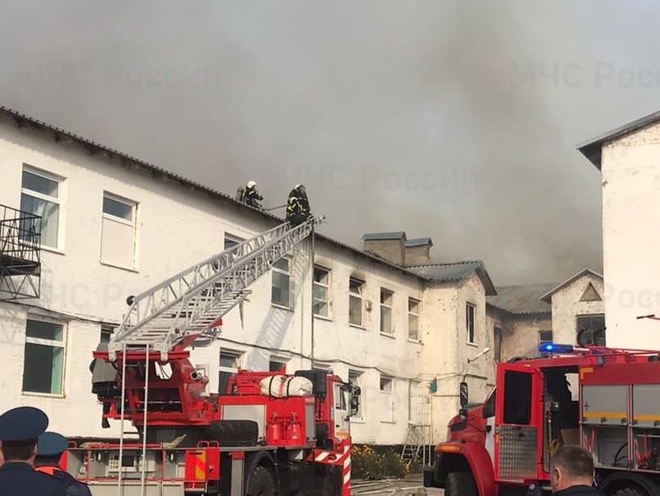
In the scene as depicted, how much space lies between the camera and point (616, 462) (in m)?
10.0

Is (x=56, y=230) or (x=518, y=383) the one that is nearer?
(x=518, y=383)

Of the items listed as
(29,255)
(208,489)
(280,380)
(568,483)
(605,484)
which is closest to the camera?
(568,483)

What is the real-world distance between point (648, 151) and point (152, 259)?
463 inches

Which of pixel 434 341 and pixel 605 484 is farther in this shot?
pixel 434 341

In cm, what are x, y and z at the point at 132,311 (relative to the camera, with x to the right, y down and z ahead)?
(-328, 108, 1614)

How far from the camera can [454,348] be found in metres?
36.0

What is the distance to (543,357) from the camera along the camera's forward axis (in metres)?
11.4

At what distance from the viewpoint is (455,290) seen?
120ft

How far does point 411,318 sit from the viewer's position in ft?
119

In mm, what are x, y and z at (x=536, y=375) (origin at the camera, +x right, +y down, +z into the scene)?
(2553, 1576, 11478)

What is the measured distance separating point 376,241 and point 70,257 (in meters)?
20.1

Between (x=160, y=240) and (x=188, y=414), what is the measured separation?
10.7m

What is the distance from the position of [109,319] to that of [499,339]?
27.3 m

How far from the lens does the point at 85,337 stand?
68.3 ft

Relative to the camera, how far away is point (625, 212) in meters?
19.7

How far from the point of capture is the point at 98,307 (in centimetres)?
2127

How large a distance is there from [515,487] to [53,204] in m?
12.9

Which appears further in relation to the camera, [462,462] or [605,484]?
[462,462]

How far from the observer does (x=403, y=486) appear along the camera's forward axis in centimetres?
2622

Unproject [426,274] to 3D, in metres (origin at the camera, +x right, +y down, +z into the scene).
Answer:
(3.98, 1.11, 38.60)

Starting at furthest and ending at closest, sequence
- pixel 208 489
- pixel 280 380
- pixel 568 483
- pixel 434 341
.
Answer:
pixel 434 341 > pixel 280 380 > pixel 208 489 > pixel 568 483

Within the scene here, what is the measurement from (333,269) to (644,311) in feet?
44.3
